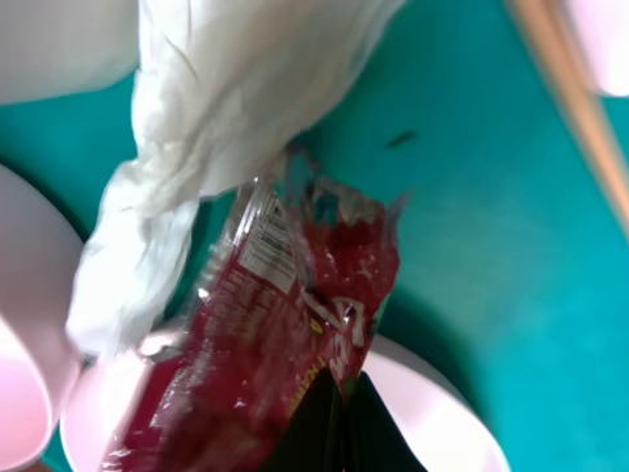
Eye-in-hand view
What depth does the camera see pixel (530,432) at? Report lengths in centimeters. 17.2 centimeters, roughly.
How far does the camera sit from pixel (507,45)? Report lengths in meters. The depth is 0.103 meters.
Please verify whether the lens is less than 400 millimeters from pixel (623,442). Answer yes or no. Yes
